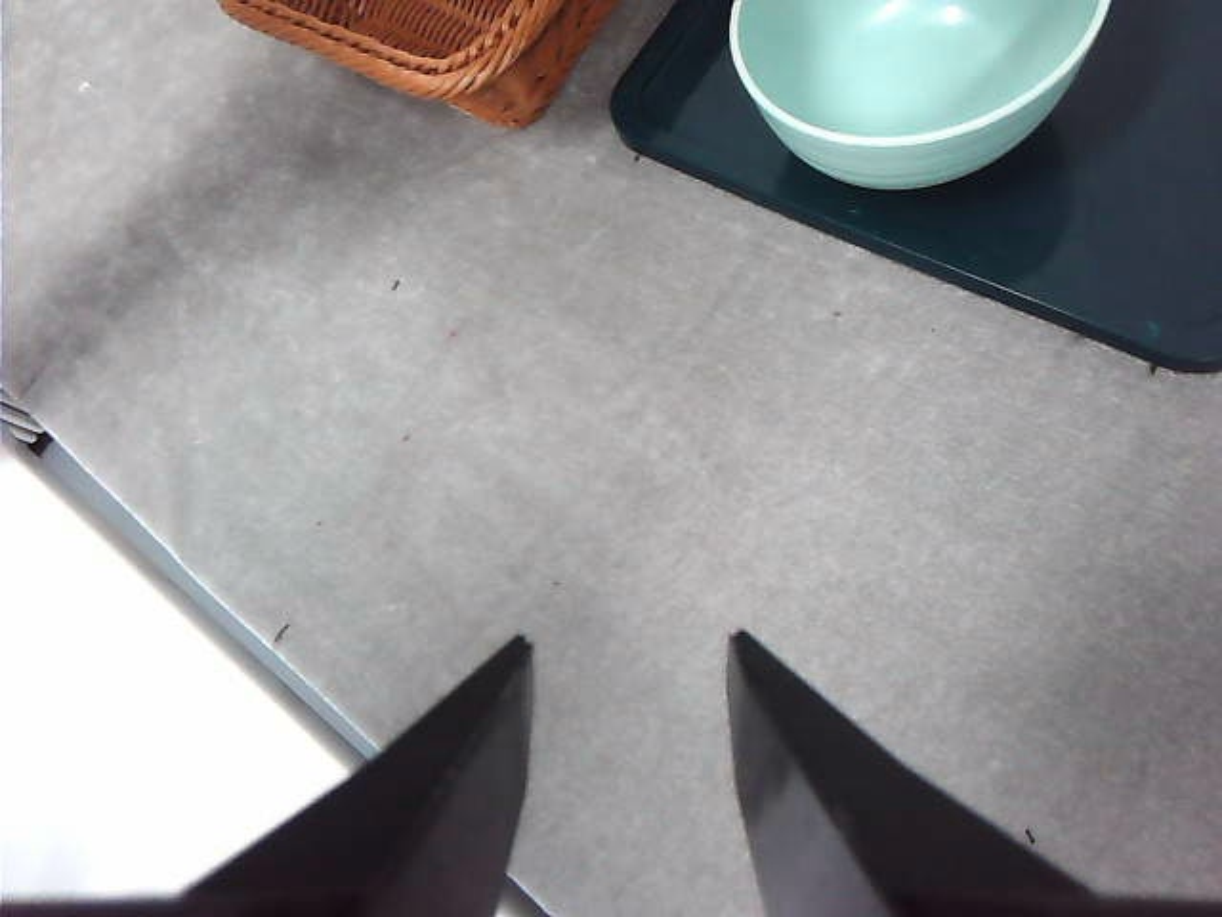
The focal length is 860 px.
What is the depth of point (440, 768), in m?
0.085
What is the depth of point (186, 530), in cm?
37.8
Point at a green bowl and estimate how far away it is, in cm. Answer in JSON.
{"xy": [907, 86], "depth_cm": 33.9}
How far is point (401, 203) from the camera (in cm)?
40.7
